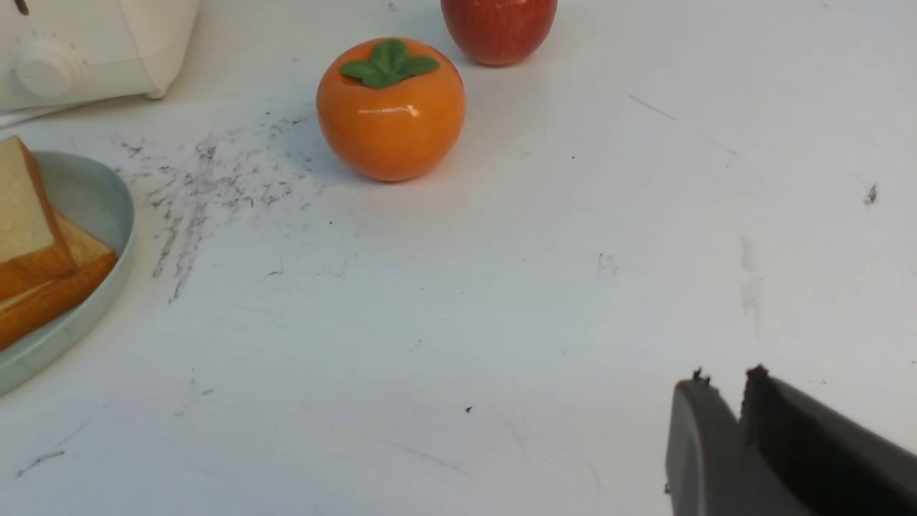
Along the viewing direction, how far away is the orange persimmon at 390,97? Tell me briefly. Looks like 330 millimeters.
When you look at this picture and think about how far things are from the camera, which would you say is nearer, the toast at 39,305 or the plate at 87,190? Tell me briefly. The nearer one is the toast.
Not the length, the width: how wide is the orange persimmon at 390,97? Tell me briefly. My estimate is 79 millimeters.
